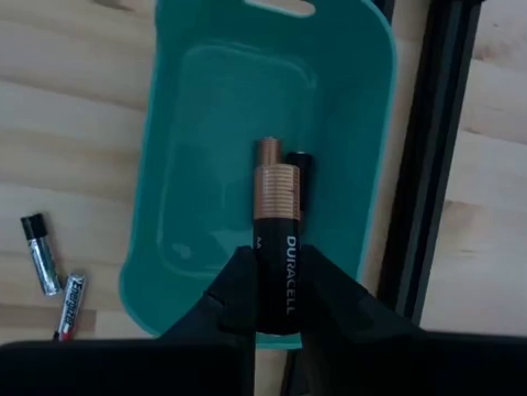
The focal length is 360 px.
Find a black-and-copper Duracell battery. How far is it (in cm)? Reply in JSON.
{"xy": [276, 187], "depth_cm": 10.5}
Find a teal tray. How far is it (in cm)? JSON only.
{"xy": [267, 73], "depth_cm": 20.2}
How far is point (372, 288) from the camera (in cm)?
23.1
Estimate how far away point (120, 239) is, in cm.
19.9
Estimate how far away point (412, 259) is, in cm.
21.7
